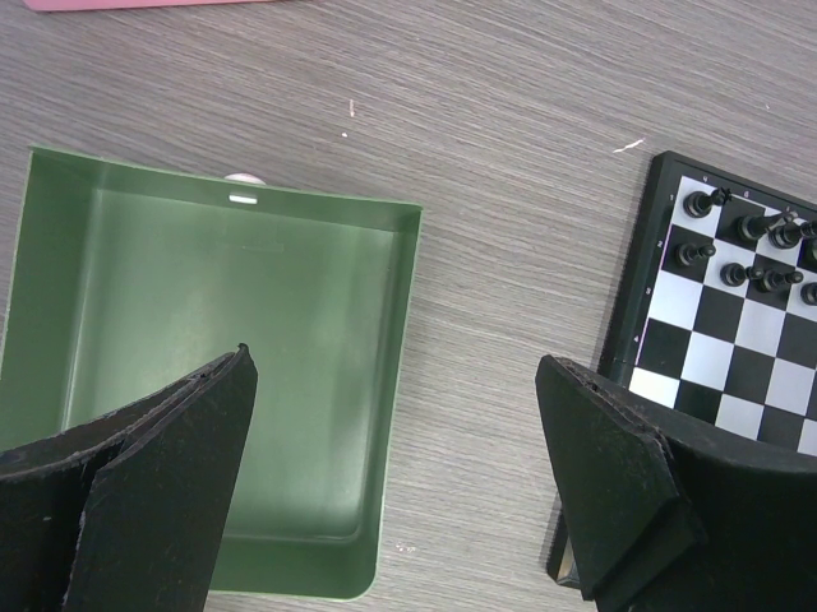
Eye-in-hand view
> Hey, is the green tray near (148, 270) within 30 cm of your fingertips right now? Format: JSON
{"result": true}
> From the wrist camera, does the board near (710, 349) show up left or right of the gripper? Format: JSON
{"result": "right"}
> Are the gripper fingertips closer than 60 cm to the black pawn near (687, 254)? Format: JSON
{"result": true}
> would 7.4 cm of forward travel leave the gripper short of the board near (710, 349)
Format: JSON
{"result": true}
